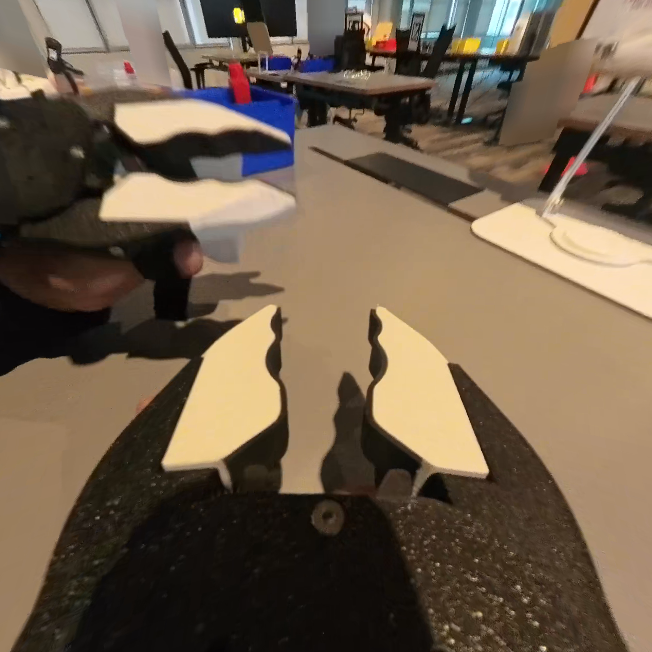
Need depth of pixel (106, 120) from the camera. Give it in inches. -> 5.7 inches
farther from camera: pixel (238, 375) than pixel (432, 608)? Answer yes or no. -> yes
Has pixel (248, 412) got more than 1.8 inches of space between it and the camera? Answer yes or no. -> yes
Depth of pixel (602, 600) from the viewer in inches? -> 1.7 inches
